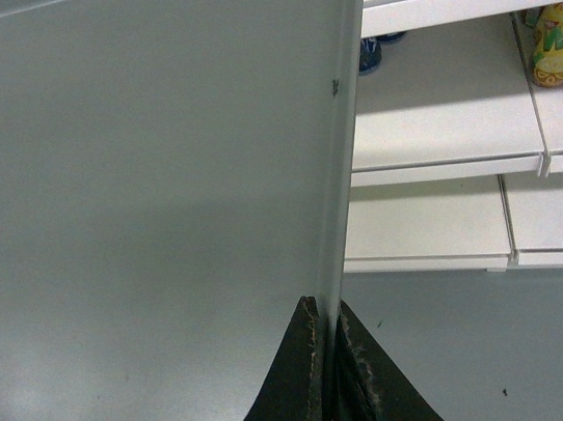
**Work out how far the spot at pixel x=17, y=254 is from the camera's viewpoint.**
Roughly 14.8 centimeters.

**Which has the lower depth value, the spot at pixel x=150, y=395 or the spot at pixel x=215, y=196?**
The spot at pixel x=150, y=395.

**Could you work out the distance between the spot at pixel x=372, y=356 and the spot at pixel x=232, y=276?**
Roughly 5.3 centimeters.

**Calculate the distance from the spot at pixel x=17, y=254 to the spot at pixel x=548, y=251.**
Roughly 86.7 centimeters.

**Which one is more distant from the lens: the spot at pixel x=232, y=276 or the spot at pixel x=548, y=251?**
The spot at pixel x=548, y=251.

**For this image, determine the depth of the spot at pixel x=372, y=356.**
Roughly 7.7 centimeters.

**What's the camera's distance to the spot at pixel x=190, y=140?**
Roughly 14.5 centimeters.

